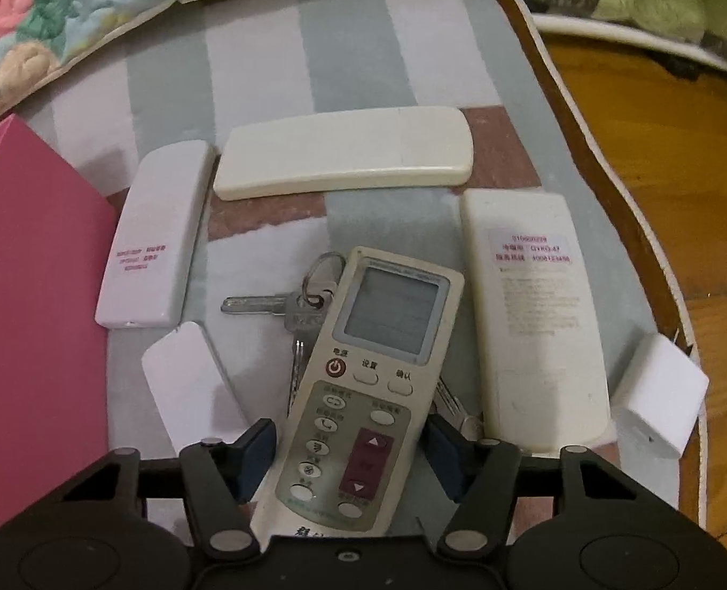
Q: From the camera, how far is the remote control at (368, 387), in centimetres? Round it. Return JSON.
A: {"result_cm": 15}
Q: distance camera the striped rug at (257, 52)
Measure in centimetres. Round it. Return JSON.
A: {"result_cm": 24}
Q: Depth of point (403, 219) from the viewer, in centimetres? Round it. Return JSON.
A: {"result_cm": 20}
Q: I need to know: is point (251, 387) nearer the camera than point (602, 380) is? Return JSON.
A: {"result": false}
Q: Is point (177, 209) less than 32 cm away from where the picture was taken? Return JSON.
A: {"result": true}
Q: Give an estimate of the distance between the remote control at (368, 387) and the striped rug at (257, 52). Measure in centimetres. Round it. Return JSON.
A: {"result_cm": 24}
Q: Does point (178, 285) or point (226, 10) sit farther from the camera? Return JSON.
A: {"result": "point (226, 10)"}
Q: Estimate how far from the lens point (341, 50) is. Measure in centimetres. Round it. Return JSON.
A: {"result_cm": 23}
